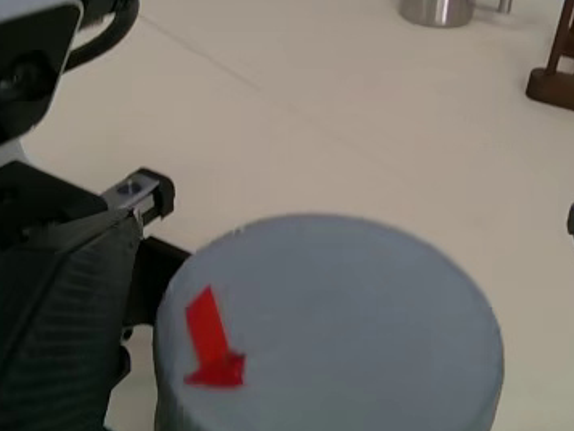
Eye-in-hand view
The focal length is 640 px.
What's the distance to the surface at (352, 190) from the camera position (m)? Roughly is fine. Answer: 0.40 m
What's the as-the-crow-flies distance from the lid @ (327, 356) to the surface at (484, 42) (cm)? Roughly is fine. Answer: 53 cm
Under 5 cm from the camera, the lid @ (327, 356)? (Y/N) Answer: N
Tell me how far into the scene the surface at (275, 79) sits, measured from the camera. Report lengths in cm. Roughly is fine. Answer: 50 cm
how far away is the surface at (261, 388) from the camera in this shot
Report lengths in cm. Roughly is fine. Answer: 9 cm
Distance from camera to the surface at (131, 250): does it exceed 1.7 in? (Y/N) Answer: Y
